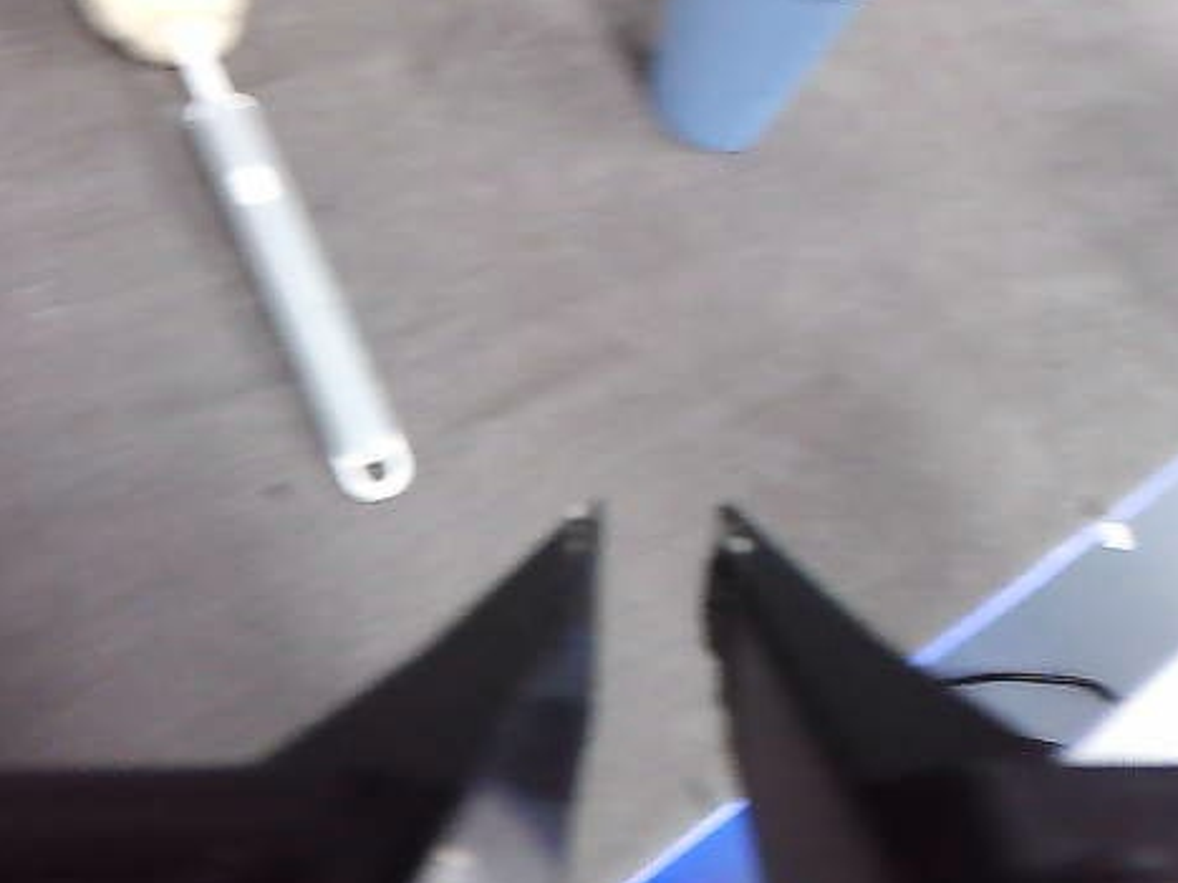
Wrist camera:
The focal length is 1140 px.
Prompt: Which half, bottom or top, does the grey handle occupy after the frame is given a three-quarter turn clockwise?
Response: bottom

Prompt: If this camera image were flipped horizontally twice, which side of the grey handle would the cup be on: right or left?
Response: right

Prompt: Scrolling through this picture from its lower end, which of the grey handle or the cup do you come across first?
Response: the grey handle

